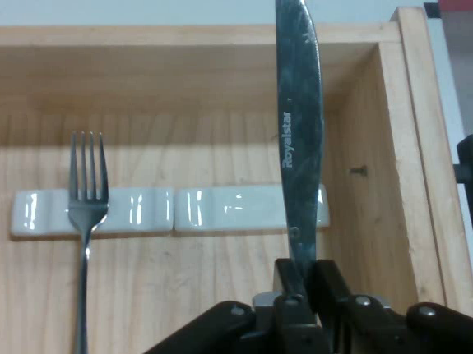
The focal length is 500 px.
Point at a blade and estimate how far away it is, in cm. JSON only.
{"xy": [300, 100], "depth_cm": 17.6}
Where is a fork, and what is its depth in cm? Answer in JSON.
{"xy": [88, 207], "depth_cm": 35.6}
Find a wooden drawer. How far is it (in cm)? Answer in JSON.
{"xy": [179, 98], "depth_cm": 37.6}
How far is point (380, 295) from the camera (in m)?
0.32
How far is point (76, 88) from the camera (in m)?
0.36
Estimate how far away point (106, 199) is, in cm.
35.9
